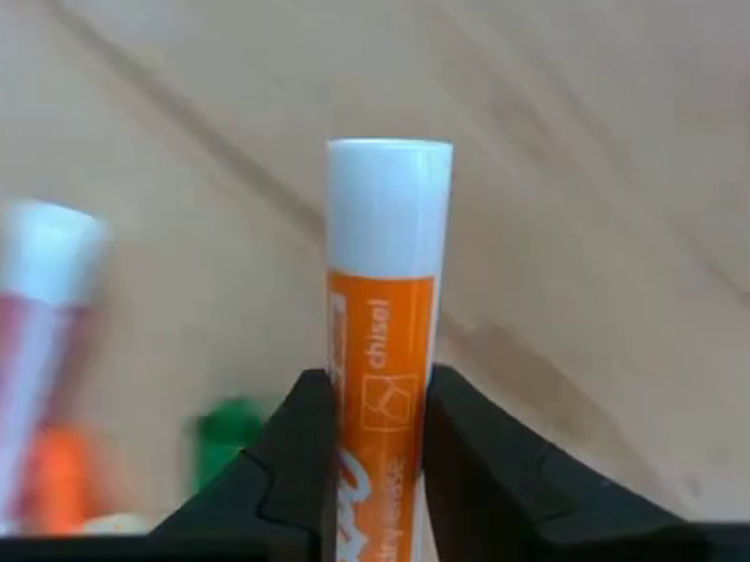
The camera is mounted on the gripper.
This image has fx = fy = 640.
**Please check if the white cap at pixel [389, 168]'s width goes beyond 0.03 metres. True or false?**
false

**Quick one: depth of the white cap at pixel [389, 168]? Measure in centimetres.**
around 8.8 centimetres

